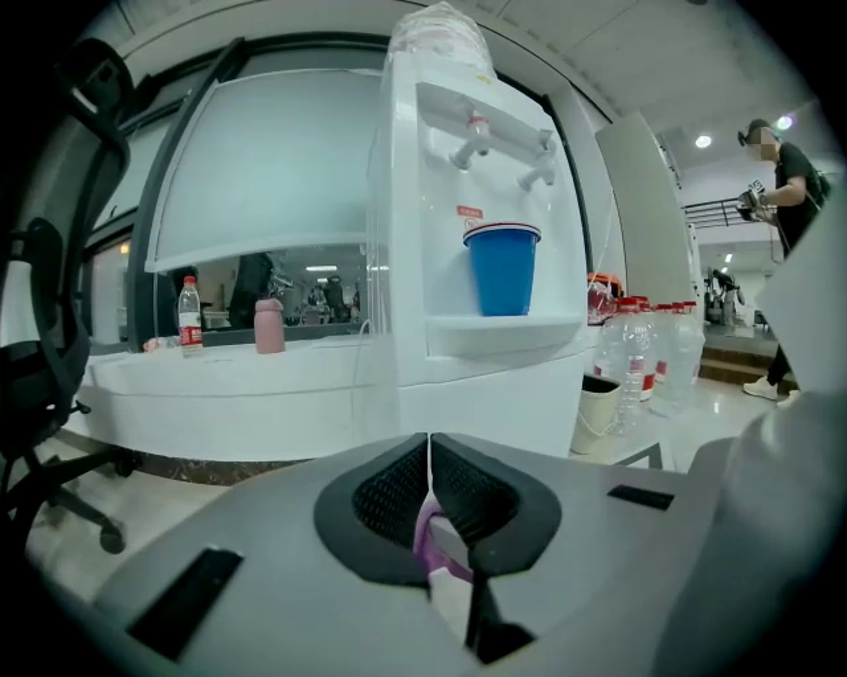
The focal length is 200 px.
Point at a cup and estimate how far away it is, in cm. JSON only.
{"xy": [502, 269], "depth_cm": 15.8}
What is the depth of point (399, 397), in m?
0.166
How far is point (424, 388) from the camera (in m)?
0.171
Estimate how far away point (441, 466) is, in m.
0.092
